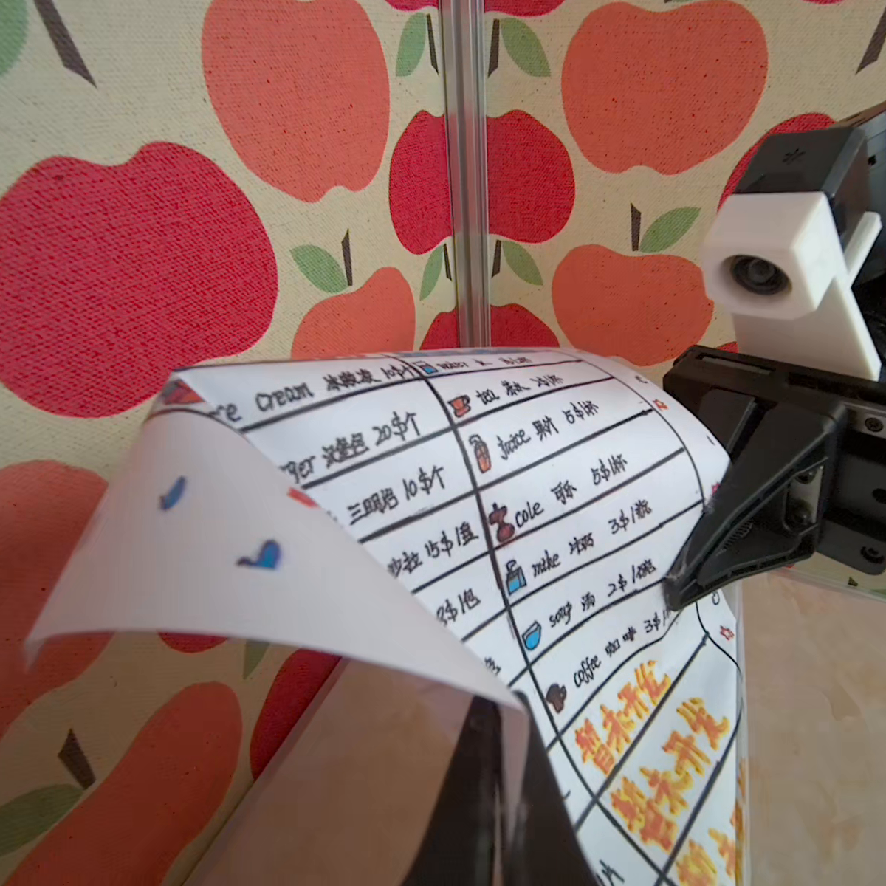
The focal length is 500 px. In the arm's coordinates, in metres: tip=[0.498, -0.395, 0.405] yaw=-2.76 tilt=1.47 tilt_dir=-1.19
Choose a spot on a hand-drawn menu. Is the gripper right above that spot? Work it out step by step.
Hand-drawn menu: pixel (517, 475)
Where the gripper would land: below the image
Error right in the image ≈ 0.005 m
Error up in the image ≈ 0.050 m
Image right, in the arm's axes = (cos(yaw), sin(yaw)) = (cos(-2.76), sin(-2.76)) = (-0.928, -0.372)
Image up, in the arm's axes = (-sin(yaw), cos(yaw)) = (0.372, -0.928)
Move = error right * image right + error up * image up = 0.005 * (-0.928, -0.372) + 0.050 * (0.372, -0.928) = (0.014, -0.048) m
Goal = tip + move = (0.498, -0.395) + (0.014, -0.048) = (0.512, -0.443) m
Length of the move = sqrt(0.014^2 + (-0.048)^2) = 0.050 m
Lined up (within 0.02 m)? 0.050 >= 0.02, so no
